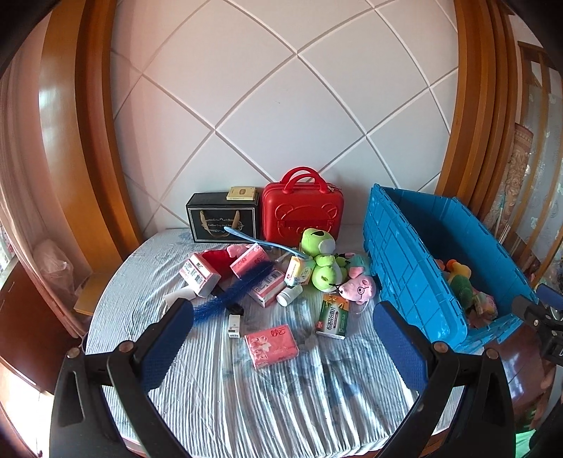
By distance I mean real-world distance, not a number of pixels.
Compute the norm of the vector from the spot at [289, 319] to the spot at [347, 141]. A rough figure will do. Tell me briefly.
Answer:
Approximately 26 inches.
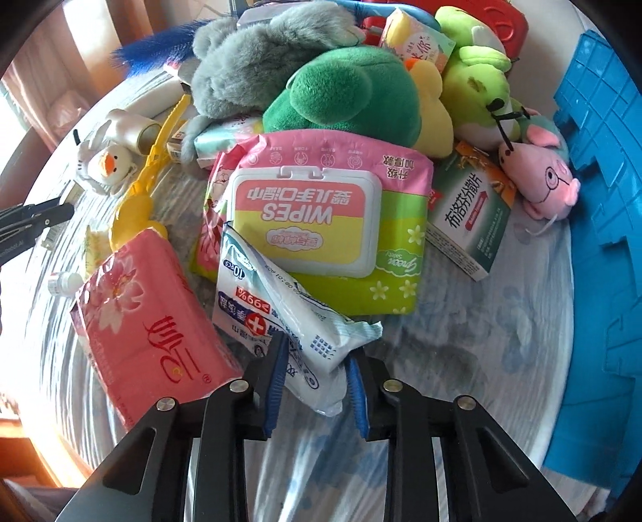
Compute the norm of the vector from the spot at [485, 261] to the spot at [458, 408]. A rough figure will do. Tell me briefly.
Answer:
Approximately 6 inches.
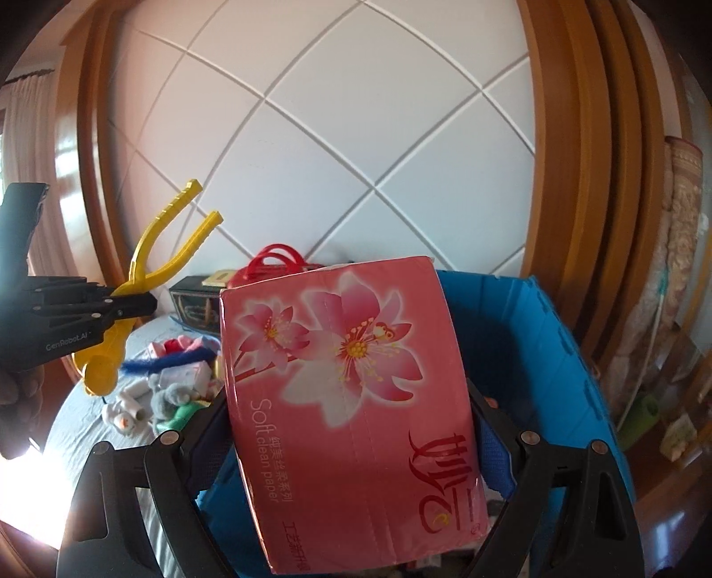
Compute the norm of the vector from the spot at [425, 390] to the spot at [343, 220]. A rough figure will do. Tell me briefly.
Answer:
Approximately 27 inches.
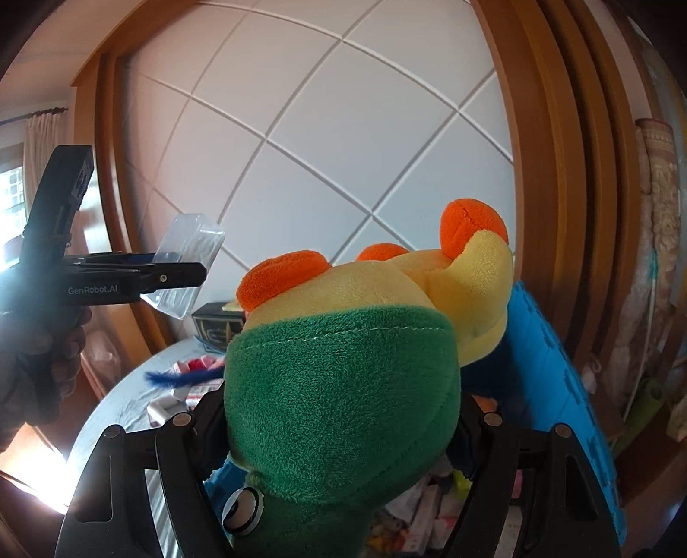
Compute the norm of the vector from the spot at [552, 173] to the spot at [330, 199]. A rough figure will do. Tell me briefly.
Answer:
Approximately 26 inches.
